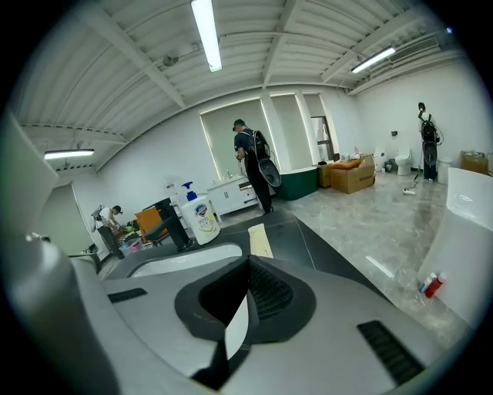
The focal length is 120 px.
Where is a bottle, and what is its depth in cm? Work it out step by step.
Location: (201, 221)
Edges: (184, 218), (209, 206)
Size in the image = sqrt((209 - 184)^2 + (218 - 206)^2) = 28 px
True size: about 9.0 cm
Distance = focal length * true size / size in the image = 120 * 9.0 / 28 = 38.6 cm
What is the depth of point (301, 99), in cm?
243.8
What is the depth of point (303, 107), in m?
2.499
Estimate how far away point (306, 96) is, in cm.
251.8
